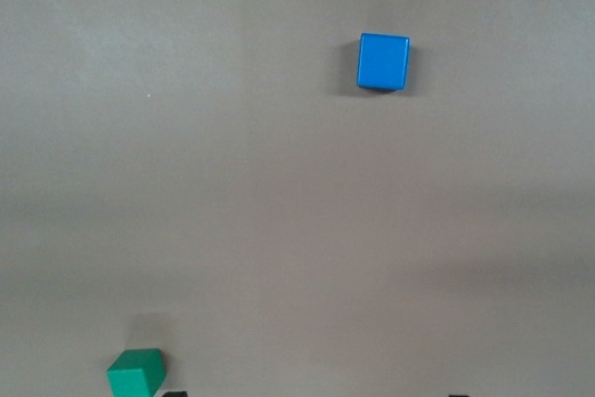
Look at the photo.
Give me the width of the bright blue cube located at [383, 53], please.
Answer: 4.8 centimeters.
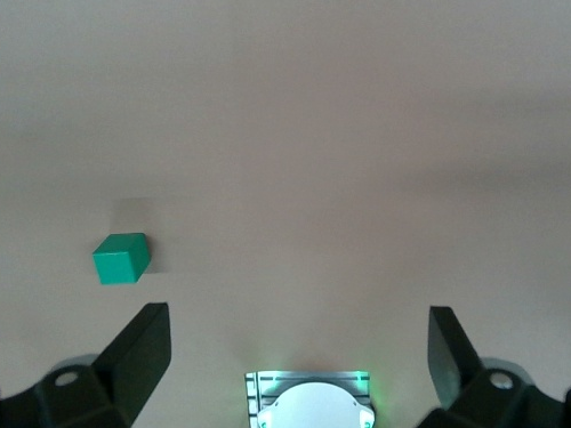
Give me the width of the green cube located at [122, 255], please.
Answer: 7.1 centimeters.
